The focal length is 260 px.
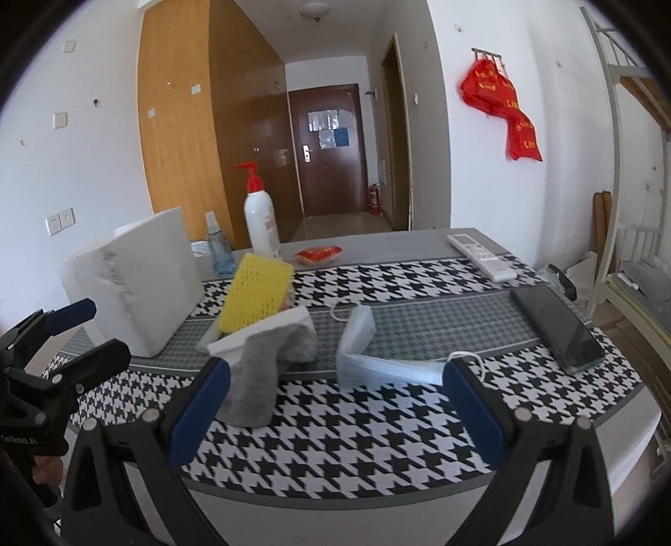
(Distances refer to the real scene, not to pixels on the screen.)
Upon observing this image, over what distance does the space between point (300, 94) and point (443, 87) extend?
2910 millimetres

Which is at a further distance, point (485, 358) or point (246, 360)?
point (485, 358)

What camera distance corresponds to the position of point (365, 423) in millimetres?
186

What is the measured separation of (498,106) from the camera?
0.871 m

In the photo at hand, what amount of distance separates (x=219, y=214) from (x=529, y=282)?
1549 millimetres

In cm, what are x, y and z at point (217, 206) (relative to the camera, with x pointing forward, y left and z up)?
(138.8, 72.0, 48.1)

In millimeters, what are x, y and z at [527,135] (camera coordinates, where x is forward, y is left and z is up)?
(922, -1043, 821)

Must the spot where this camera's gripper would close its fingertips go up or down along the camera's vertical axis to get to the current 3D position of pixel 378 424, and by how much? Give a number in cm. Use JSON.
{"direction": "down", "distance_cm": 7.5}

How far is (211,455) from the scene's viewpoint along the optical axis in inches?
6.36

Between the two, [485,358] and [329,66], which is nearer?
[485,358]

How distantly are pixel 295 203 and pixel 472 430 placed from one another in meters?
3.600

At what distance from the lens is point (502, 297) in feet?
1.013

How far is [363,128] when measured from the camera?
3.255 metres

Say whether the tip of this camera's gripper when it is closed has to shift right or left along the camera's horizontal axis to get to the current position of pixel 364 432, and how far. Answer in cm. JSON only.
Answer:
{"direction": "right", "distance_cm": 2.2}

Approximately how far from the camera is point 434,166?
1384 millimetres

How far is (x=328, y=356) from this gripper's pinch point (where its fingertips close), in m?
0.137

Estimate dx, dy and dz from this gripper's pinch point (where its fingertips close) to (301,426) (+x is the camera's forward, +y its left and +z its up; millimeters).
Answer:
(60, 30, -79)

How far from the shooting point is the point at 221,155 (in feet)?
4.161

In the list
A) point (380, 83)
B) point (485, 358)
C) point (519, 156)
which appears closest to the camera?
point (485, 358)

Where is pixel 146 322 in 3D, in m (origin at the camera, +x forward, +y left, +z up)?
(0.260, 0.240, -0.047)

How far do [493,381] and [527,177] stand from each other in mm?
1551

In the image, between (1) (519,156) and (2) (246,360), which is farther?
(1) (519,156)

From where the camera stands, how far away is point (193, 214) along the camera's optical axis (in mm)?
1408

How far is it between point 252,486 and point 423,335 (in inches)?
8.90

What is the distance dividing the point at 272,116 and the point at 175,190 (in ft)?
5.340

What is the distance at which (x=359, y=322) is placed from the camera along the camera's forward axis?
9.47 inches

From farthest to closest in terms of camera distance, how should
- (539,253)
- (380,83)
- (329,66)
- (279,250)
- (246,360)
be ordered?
(329,66), (380,83), (539,253), (279,250), (246,360)
